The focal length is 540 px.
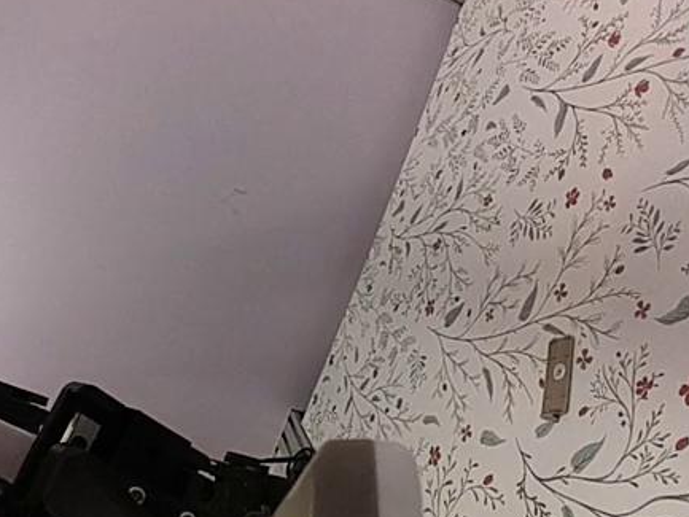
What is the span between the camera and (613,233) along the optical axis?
0.351 m

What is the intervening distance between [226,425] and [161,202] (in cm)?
35.8

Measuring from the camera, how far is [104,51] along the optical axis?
0.687m

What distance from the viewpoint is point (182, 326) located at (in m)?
0.774

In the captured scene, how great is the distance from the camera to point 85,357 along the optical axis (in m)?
0.737

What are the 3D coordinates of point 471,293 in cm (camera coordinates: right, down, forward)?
(11.9, 3.3, 50.1)

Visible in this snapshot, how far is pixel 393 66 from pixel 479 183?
0.345 m

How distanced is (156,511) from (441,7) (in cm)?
86.2

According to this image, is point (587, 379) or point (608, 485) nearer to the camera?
point (608, 485)

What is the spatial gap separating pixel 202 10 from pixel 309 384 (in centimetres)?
59.3

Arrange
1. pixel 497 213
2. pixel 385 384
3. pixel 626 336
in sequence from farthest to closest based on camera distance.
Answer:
1. pixel 385 384
2. pixel 497 213
3. pixel 626 336

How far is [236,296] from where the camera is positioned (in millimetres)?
791

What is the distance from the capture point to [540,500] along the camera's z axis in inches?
12.74

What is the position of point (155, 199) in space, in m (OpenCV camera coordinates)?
(-0.269, -0.084, 0.739)

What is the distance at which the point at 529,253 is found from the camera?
1.441 ft

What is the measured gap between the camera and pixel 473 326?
479 mm

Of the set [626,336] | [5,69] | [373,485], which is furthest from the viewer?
[5,69]

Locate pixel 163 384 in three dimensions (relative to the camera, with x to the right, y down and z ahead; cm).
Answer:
(-27.4, 19.1, 77.7)

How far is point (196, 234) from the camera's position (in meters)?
0.763

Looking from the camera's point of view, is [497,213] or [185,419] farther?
[185,419]

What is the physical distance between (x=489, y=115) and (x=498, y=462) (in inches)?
14.81

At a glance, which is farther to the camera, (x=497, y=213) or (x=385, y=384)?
(x=385, y=384)
